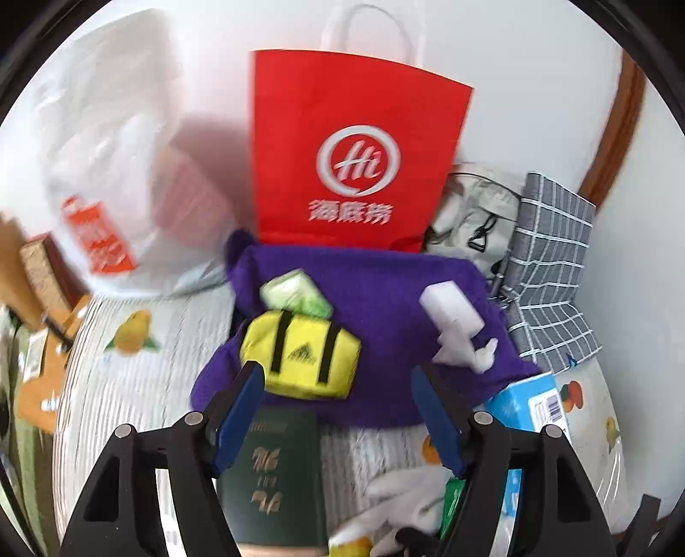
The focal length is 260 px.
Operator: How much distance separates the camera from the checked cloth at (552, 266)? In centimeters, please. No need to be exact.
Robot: I'd estimate 33 centimeters.
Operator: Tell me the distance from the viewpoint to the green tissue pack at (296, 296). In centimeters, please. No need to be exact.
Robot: That's 29 centimeters.
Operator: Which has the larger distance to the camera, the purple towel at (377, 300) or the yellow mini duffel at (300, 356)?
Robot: It's the purple towel.
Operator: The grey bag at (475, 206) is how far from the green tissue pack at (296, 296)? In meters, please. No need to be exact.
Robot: Looks like 0.28 meters.
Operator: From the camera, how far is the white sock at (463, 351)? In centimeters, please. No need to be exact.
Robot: Looks like 27 centimeters.
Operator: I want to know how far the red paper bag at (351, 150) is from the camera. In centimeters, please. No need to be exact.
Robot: Maybe 24 centimeters.
